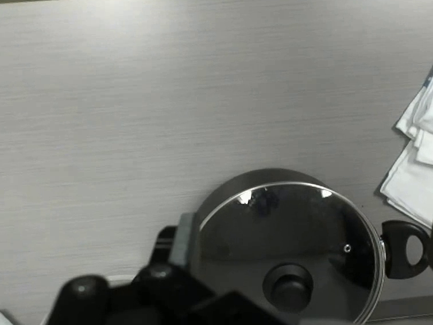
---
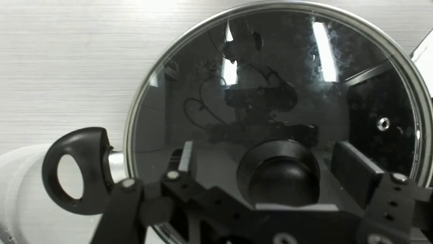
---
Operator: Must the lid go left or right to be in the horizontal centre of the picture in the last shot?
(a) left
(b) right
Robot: a
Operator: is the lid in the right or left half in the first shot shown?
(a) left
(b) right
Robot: b
